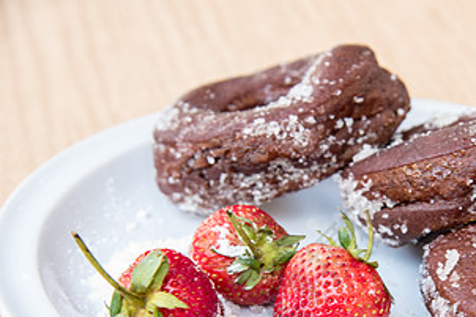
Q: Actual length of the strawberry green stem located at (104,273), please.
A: approx. 2.9 cm
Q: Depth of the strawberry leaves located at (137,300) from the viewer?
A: approx. 34.7 cm
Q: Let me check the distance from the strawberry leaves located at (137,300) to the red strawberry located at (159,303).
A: approx. 0.7 cm
